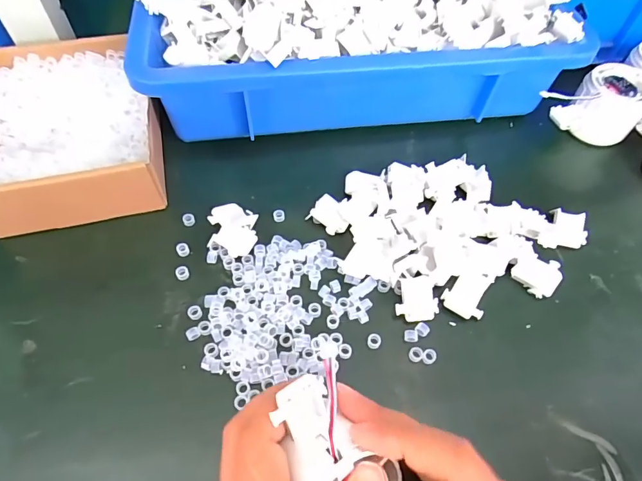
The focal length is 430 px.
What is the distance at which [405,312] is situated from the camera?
298 mm

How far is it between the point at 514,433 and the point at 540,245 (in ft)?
0.451

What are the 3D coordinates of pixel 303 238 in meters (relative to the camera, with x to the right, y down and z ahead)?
(-0.013, -0.002, 0.332)

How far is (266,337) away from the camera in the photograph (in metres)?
0.284

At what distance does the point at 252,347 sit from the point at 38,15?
346mm

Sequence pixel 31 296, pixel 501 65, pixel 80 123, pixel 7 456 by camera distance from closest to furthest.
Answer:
pixel 7 456 < pixel 31 296 < pixel 501 65 < pixel 80 123

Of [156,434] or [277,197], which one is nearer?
[156,434]

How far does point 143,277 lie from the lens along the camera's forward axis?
12.43 inches

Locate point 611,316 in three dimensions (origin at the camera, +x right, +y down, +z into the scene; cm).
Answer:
(20.7, 5.4, 30.6)

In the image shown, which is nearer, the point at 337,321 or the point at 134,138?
the point at 337,321

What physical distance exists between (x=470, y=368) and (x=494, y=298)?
2.17 inches

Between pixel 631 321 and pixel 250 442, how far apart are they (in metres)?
0.279

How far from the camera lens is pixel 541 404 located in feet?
0.884

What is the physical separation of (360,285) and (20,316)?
0.236 metres

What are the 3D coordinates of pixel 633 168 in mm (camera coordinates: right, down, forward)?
(283, -65, 387)

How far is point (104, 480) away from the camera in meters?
0.245

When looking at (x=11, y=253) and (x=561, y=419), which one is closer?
(x=561, y=419)

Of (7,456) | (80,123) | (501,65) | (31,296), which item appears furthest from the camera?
(80,123)

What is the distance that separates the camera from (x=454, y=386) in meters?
0.276

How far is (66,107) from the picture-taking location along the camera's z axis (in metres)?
0.380

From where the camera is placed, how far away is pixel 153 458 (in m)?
0.252

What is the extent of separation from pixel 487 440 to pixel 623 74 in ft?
1.111

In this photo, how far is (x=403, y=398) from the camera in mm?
275
